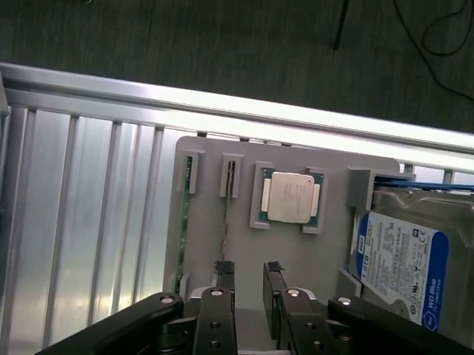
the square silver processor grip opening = 3.7 centimeters
